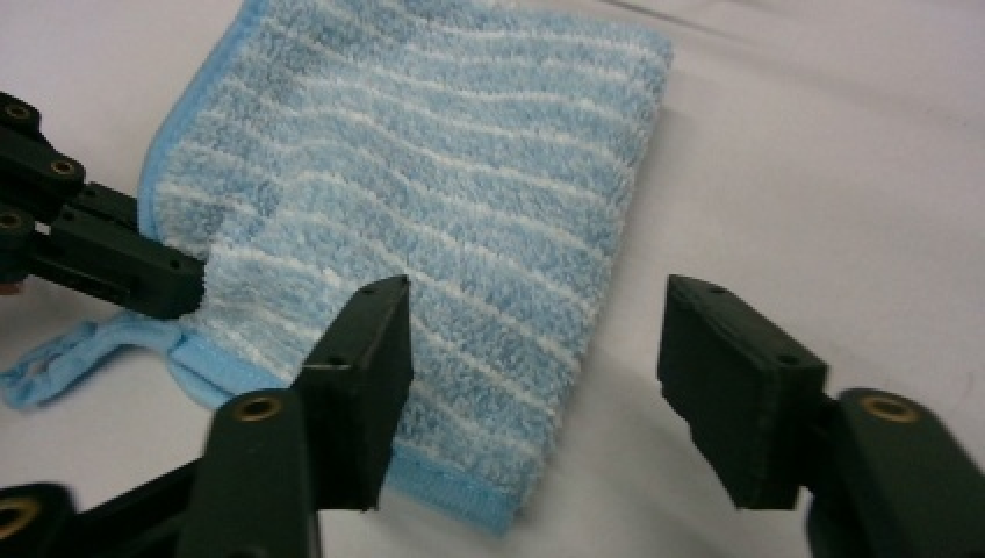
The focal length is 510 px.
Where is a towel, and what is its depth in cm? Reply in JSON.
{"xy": [442, 198], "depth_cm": 16.0}
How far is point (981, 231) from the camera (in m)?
0.134
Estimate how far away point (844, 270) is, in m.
0.135
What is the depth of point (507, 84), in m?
0.171
